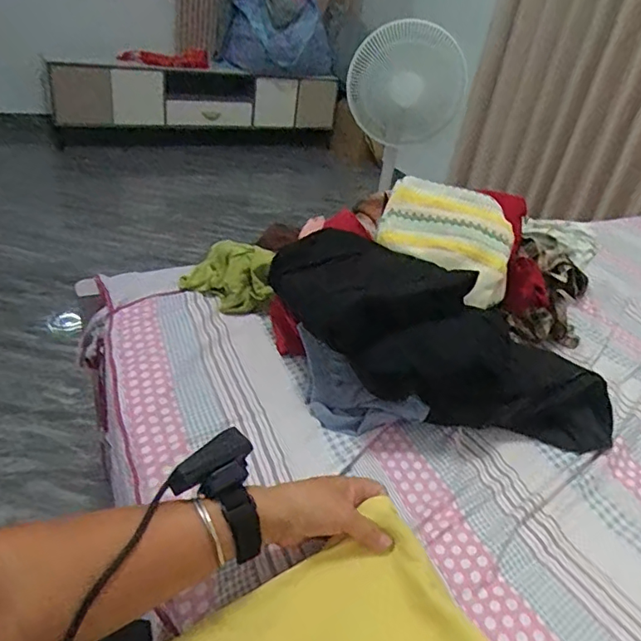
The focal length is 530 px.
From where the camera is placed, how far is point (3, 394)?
4.076ft

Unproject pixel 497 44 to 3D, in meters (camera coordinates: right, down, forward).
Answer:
(0.735, -1.145, 2.218)

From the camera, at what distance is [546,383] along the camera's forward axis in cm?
66.4

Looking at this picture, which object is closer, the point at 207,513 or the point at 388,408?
the point at 207,513

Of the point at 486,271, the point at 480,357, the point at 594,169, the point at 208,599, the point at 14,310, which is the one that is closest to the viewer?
the point at 208,599

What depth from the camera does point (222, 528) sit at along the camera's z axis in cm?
41.5

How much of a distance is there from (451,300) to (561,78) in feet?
6.07

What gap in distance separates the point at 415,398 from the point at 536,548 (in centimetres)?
20.2

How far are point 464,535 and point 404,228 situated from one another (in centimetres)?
43.1

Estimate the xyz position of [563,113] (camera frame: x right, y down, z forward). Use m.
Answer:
(0.944, -0.805, 2.079)

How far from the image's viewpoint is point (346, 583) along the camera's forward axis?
44.8 centimetres

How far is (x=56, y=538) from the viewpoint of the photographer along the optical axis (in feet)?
1.15

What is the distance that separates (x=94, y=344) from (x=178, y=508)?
1.712ft

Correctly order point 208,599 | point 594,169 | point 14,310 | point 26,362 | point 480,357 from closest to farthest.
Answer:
point 208,599
point 480,357
point 26,362
point 14,310
point 594,169

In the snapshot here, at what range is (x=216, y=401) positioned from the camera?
0.64 meters

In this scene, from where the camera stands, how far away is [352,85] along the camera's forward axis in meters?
1.57

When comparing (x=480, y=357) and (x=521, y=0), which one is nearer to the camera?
(x=480, y=357)

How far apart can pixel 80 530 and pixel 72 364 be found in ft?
3.64

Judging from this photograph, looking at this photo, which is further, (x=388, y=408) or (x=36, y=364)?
(x=36, y=364)

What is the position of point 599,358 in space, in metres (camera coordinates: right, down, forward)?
(0.446, 0.060, 0.855)

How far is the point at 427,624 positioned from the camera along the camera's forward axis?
0.43 m

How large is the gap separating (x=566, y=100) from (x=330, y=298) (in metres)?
1.84

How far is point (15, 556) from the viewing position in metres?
0.33
